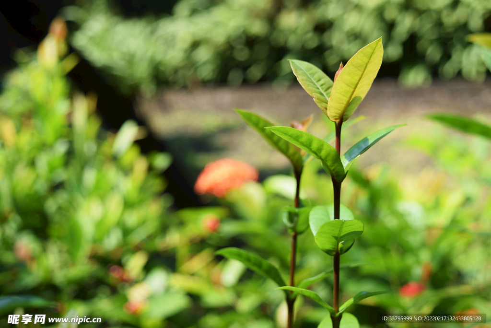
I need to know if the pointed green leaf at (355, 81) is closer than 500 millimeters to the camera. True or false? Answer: true
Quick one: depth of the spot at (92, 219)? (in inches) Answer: About 23.0 inches from the camera.
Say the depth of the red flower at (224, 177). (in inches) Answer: Maybe 24.2 inches.
